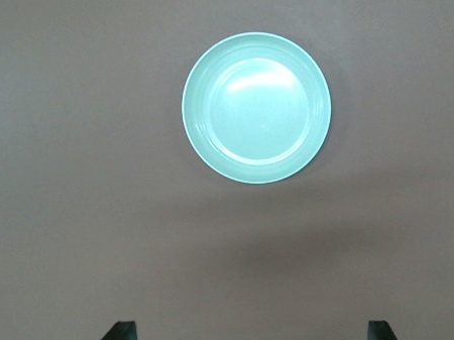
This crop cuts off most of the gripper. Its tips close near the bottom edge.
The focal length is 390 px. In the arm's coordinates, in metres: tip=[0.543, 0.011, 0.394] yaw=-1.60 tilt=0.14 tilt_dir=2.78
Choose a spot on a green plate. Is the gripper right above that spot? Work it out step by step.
Green plate: at (256, 106)
Where the gripper would land: (283, 165)
Gap right in the image ≈ -0.036 m
Gap up in the image ≈ 0.080 m
Image right, in the arm's axes = (cos(yaw), sin(yaw)) = (cos(-1.60), sin(-1.60)) = (-0.029, -1.000)
Image up, in the arm's axes = (-sin(yaw), cos(yaw)) = (1.000, -0.029)
Move = gap right * image right + gap up * image up = -0.036 * (-0.029, -1.000) + 0.080 * (1.000, -0.029) = (0.081, 0.034) m
Target = tip + move = (0.543, 0.011) + (0.081, 0.034) = (0.624, 0.045) m
Length of the move = sqrt(0.081^2 + 0.034^2) = 0.088 m
Lined up (within 0.02 m)? 0.088 >= 0.02, so no
